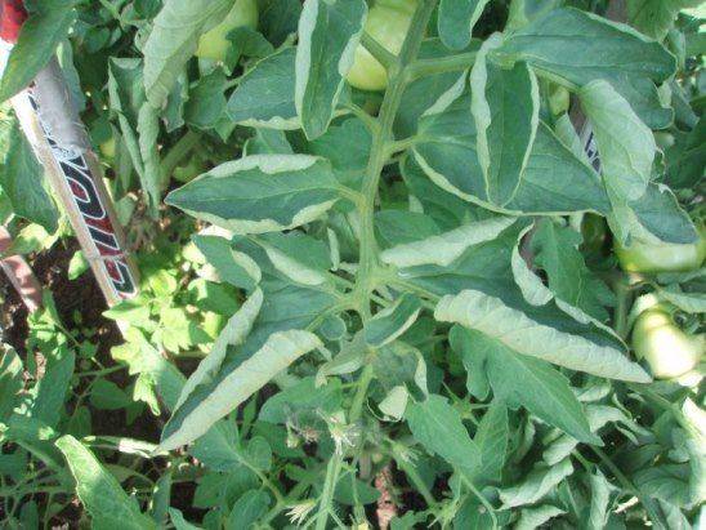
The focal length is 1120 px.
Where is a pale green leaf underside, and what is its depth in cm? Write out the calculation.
Pixel: (535, 337)
Endpoints: (439, 301), (648, 381)
Size in pixels = sqrt((648 - 439)^2 + (381 - 301)^2) = 224 px
True size: about 10.7 cm
Depth = focal length * true size / size in pixels = 1120 * 10.7 / 224 = 53.5 cm
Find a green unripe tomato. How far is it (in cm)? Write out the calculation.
Pixel: (666, 344)
Endpoints: (637, 320), (693, 368)
Size in pixels = sqrt((693 - 637)^2 + (368 - 320)^2) = 74 px
True size: about 5.4 cm
Depth = focal length * true size / size in pixels = 1120 * 5.4 / 74 = 81.7 cm
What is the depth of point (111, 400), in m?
0.97
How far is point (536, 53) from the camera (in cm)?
52.0
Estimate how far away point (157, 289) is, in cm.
93.6
